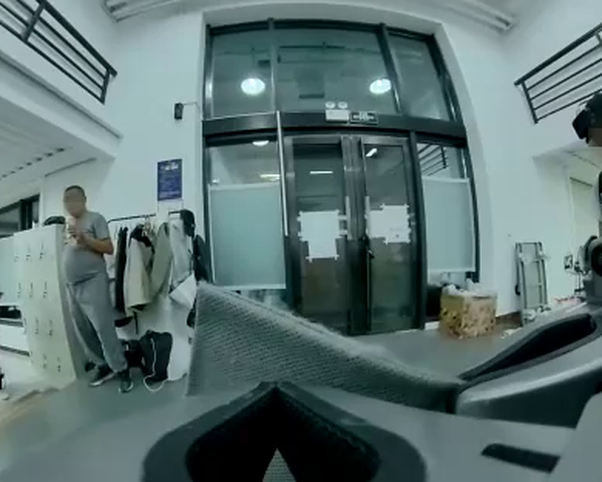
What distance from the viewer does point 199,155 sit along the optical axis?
2.553m

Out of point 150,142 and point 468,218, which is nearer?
point 150,142

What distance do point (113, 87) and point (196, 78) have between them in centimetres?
124.8

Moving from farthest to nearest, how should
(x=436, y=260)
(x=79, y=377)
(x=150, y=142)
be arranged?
(x=436, y=260)
(x=150, y=142)
(x=79, y=377)

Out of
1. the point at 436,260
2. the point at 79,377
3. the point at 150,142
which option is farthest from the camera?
the point at 436,260

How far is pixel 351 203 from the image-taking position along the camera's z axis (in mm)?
2844

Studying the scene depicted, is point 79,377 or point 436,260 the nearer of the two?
point 79,377

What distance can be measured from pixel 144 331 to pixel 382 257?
9.499 feet

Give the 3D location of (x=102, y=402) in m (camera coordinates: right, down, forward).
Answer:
(-1.543, 1.248, 1.169)

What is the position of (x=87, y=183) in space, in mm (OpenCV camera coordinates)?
(-2636, -813, 2203)

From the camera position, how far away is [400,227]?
2.876m

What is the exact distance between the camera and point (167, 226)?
1.918 meters

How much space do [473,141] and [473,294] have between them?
7.056 ft

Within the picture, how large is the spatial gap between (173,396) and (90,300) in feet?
3.459

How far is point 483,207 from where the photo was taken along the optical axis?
284.9 centimetres

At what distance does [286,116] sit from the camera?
2.769m

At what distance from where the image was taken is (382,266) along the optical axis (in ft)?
9.294

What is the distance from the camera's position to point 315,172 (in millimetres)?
2841

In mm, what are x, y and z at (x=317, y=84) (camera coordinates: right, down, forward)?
(261, -2167, 2959)

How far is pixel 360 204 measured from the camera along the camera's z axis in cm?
285.3

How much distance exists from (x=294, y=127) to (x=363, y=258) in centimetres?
182.7

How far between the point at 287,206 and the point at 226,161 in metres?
0.978

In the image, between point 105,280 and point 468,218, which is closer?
point 105,280
